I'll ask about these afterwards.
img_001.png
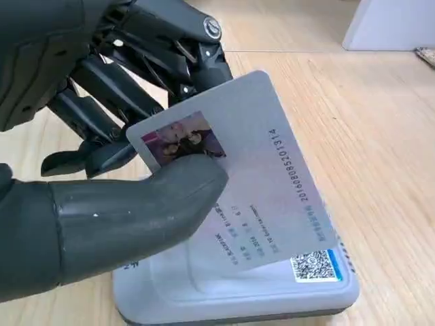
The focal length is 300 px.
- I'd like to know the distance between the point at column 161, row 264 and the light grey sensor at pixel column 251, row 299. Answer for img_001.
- About 4.7 centimetres.
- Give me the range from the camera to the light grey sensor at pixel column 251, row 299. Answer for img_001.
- About 14.1 centimetres.
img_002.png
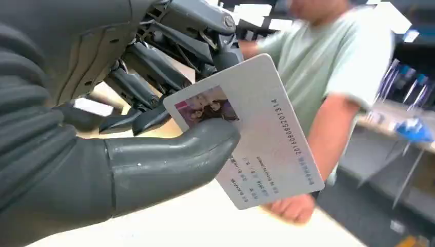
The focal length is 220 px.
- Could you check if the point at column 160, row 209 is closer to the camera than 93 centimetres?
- Yes.
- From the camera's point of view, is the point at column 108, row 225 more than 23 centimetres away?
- Yes.
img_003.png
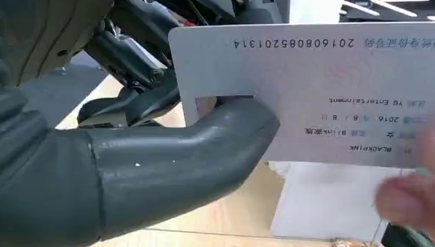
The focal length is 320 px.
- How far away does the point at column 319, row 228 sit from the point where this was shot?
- About 47.3 centimetres.
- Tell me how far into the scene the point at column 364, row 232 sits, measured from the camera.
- About 48.5 centimetres.
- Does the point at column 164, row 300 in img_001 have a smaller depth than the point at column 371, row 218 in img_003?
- Yes.
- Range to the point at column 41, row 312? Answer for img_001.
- About 14.3 centimetres.
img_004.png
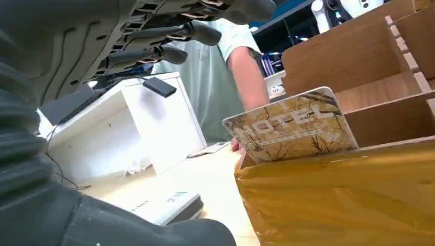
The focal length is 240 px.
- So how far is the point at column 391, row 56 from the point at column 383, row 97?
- About 4.9 centimetres.
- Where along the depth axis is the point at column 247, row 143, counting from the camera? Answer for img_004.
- About 12.5 centimetres.
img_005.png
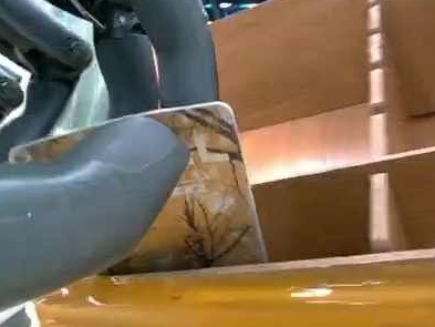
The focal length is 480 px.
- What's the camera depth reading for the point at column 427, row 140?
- About 21.0 centimetres.
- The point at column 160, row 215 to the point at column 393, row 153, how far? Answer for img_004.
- About 19.7 centimetres.
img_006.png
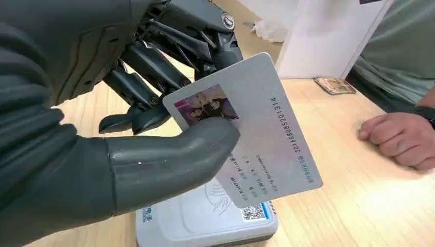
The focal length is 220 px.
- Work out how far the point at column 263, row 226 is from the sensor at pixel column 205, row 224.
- About 5.0 centimetres.
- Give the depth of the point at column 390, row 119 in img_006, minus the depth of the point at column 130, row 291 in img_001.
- 21.8 centimetres.
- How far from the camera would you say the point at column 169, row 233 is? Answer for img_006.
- About 17.8 centimetres.
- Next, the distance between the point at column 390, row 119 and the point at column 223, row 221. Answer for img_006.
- About 33.1 centimetres.
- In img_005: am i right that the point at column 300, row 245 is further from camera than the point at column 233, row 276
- Yes.
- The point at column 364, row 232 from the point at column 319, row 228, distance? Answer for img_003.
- About 8.0 centimetres.
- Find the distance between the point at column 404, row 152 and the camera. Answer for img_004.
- About 9.5 centimetres.
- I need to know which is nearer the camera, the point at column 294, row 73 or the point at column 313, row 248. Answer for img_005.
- The point at column 313, row 248.
